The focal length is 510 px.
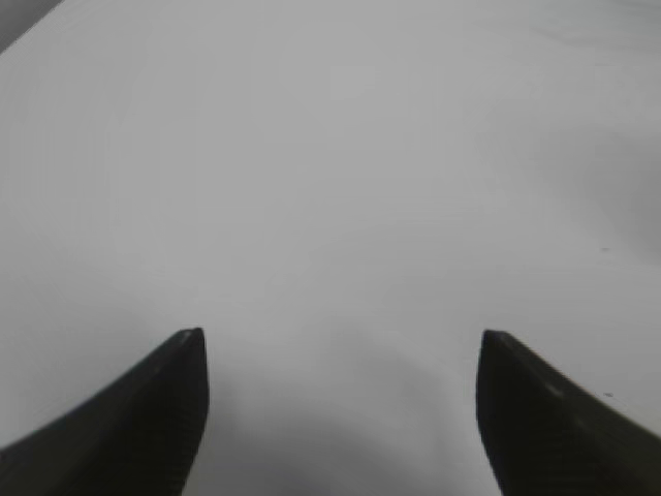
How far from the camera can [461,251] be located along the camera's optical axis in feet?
0.60

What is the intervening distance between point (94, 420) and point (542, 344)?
5.34 inches

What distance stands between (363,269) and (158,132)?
0.11 meters

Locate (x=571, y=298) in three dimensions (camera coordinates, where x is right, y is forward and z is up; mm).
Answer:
(81, 171, -22)

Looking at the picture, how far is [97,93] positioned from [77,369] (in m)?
0.12

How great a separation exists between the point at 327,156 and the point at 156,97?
84mm

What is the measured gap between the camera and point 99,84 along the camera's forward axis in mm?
232

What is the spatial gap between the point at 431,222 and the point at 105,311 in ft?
0.40

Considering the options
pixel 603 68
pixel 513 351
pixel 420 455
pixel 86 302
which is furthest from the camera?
pixel 603 68

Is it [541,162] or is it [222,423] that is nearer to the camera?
[222,423]

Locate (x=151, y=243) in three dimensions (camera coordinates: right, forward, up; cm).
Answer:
(-6.8, 19.2, -0.5)

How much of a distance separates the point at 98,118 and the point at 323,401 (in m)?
0.15

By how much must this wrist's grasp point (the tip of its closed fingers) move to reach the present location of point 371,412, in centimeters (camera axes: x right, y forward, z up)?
(1.0, 3.9, -2.5)

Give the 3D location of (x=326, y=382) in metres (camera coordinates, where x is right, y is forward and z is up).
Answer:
(-0.001, 0.164, -0.049)

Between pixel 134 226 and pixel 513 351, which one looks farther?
pixel 134 226

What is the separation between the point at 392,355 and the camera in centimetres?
16.7

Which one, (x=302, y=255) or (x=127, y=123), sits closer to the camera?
(x=302, y=255)

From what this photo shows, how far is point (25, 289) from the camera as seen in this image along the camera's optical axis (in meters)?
0.19

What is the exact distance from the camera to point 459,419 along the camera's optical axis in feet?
0.51

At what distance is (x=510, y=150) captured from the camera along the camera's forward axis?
20.1cm

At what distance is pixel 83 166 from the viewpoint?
0.21m

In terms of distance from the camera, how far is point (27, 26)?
27.1cm

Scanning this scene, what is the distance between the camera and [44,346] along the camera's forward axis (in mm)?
177

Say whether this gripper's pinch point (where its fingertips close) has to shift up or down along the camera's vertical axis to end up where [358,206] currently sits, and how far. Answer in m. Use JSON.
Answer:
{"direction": "up", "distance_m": 0.041}

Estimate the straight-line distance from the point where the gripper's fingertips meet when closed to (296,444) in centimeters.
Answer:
5.1

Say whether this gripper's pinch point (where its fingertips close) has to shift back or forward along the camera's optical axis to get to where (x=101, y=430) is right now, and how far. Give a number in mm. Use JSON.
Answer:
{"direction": "back", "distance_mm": 44}

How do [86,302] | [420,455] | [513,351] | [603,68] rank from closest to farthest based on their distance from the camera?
[513,351] → [420,455] → [86,302] → [603,68]
